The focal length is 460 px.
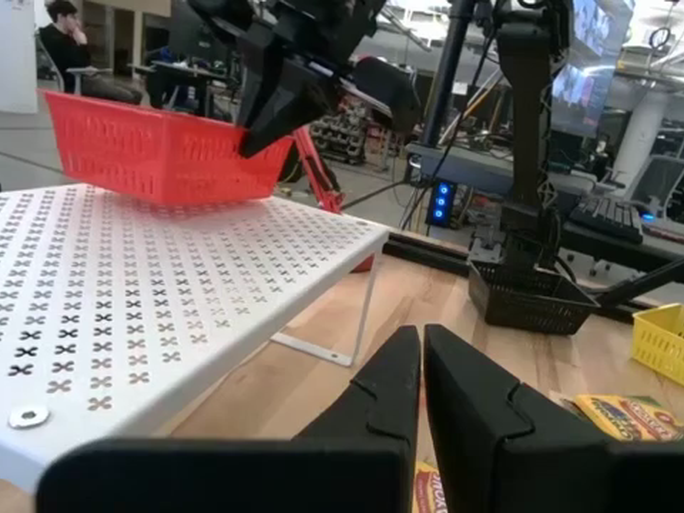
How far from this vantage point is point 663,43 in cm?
385.6

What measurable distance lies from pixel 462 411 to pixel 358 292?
0.550 m

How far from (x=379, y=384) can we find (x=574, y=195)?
113.2 centimetres

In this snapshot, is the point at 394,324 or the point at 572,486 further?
the point at 394,324

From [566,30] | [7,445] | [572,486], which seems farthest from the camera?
[566,30]

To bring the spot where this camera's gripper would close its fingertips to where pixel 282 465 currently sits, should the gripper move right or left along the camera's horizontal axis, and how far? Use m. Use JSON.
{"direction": "left", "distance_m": 0.024}

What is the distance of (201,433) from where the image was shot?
335 millimetres

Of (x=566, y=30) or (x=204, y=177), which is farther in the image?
(x=566, y=30)

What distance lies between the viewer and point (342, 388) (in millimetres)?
413

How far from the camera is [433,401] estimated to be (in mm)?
91

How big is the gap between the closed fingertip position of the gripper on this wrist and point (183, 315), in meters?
0.136

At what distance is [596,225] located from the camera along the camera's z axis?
3.325ft

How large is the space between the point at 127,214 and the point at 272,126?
117 millimetres

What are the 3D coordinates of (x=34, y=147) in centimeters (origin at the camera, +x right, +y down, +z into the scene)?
(-237.7, -84.7, 378.0)

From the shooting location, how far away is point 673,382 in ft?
1.698

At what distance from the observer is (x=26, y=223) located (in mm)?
276

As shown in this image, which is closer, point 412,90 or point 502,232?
point 412,90

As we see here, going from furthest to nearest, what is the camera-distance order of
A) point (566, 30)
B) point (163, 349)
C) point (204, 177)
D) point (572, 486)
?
point (566, 30) > point (204, 177) > point (163, 349) > point (572, 486)

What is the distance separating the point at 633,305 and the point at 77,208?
0.749 m

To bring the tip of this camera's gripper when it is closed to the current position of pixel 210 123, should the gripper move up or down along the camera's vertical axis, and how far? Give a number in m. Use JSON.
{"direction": "up", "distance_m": 0.109}

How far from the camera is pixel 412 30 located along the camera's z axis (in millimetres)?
3817

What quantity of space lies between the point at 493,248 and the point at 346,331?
43.5cm

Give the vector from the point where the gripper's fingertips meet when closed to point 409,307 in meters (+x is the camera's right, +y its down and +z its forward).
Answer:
(0.071, 0.046, 0.494)

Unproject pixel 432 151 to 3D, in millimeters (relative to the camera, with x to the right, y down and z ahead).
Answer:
(241, -276, 1207)

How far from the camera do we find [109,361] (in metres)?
0.171

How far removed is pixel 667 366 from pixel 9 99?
537.6cm

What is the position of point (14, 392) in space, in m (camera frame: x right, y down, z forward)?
(-0.100, 0.042, 0.148)
